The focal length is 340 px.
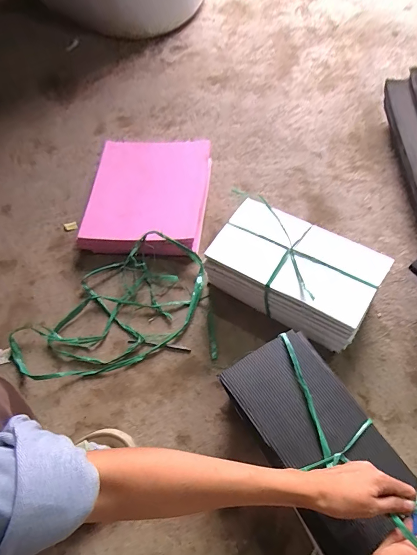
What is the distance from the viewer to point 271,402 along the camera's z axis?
437 mm

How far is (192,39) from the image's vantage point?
4.183 ft

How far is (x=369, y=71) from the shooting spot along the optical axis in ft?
3.622

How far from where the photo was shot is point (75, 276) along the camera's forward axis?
76.4cm

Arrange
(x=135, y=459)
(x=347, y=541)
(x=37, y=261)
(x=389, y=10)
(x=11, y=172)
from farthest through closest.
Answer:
(x=389, y=10)
(x=11, y=172)
(x=37, y=261)
(x=347, y=541)
(x=135, y=459)

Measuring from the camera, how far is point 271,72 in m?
1.149

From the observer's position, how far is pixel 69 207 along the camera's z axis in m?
0.876

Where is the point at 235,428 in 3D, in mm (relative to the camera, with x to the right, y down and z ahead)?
(48, 266, 534)

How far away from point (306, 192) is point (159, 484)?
738 mm

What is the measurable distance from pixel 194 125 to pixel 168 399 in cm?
75.6

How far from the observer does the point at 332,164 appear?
89.2 centimetres

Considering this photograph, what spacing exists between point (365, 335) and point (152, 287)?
1.419 ft

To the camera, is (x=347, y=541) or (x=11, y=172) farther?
(x=11, y=172)

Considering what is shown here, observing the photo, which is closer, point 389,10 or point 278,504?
point 278,504

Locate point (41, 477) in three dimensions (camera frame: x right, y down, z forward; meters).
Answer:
(-0.116, 0.141, 0.211)

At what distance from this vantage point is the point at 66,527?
21.3 centimetres

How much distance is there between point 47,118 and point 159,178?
1.518 ft

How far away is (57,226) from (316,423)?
731mm

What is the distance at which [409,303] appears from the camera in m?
0.653

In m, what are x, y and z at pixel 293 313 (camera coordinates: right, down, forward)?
(0.147, 0.071, 0.576)

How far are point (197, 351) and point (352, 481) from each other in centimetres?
37.8

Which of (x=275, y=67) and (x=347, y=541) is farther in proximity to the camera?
(x=275, y=67)

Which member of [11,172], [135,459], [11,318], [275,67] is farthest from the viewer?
[275,67]
